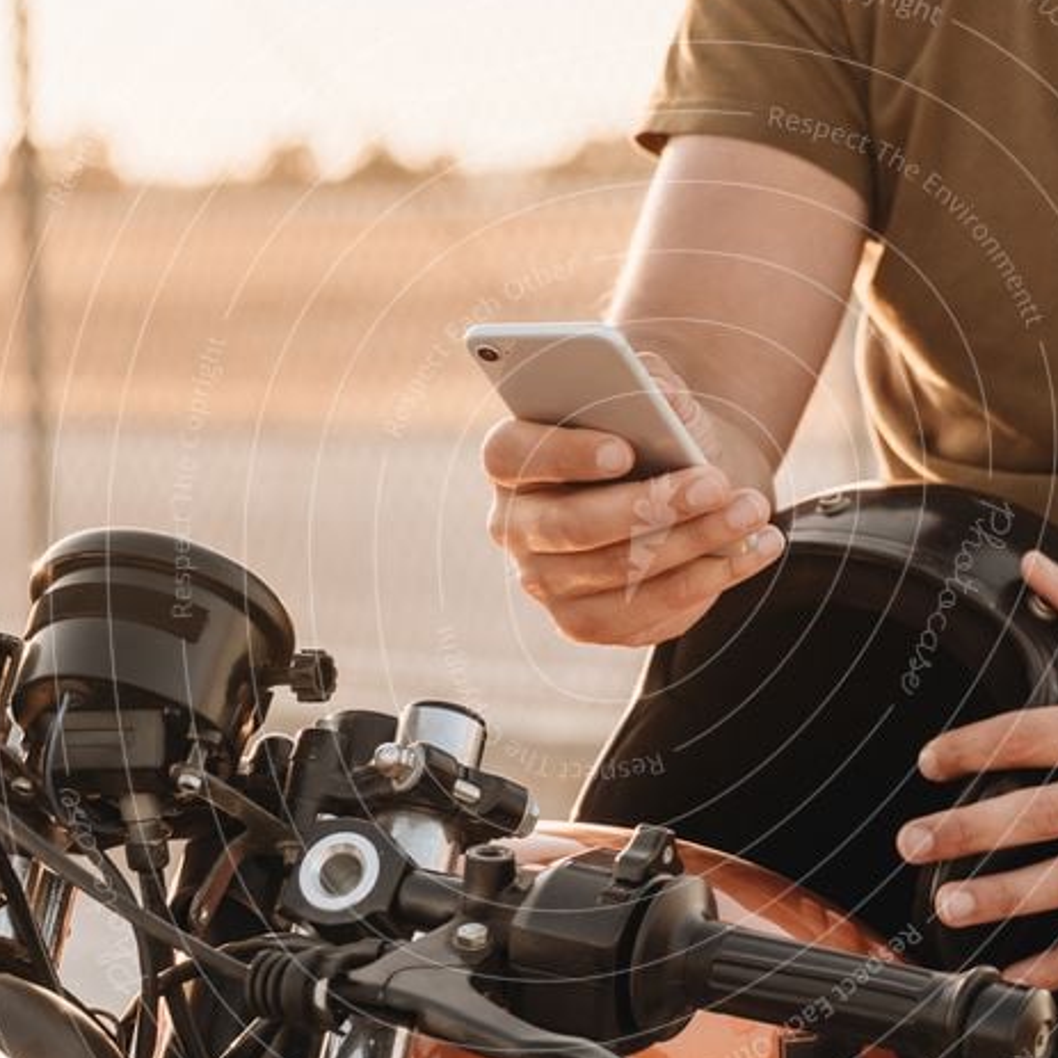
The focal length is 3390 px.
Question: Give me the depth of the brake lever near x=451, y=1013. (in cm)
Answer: 111 cm, roughly.

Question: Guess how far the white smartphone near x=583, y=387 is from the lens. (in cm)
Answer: I'd estimate 134 cm.

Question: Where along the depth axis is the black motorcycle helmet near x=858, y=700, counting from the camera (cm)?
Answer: The camera is 153 cm from the black motorcycle helmet near x=858, y=700.

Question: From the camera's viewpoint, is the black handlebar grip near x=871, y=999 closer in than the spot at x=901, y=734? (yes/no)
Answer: Yes.

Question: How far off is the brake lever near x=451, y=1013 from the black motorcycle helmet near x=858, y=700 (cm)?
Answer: Estimated: 46 cm.

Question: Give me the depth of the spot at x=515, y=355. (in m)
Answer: Maybe 1.31 m.

